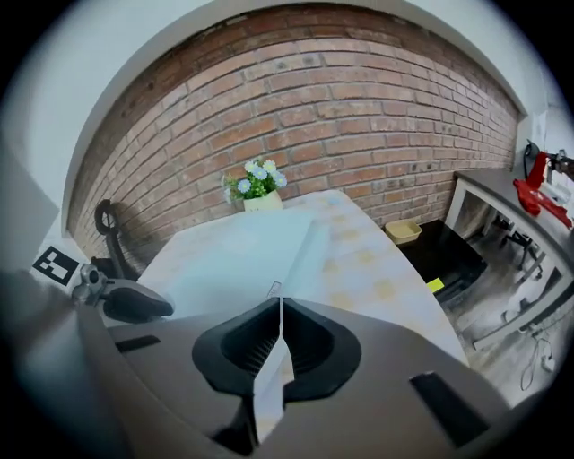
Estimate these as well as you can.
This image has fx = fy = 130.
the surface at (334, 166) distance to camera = 44 centimeters
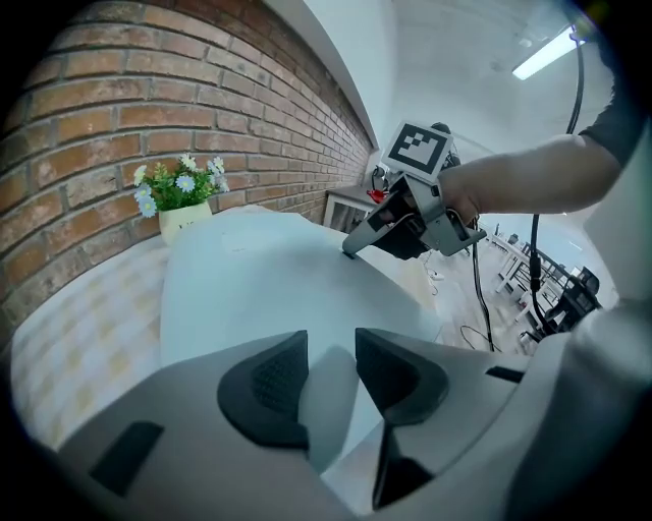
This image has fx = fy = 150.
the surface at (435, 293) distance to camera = 153 centimeters
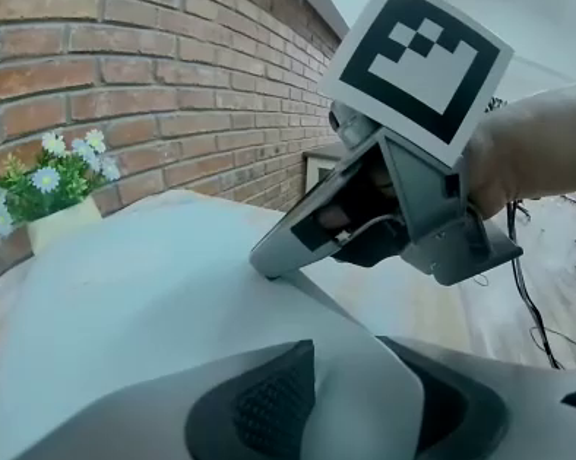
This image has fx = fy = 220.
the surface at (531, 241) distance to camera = 165 centimeters
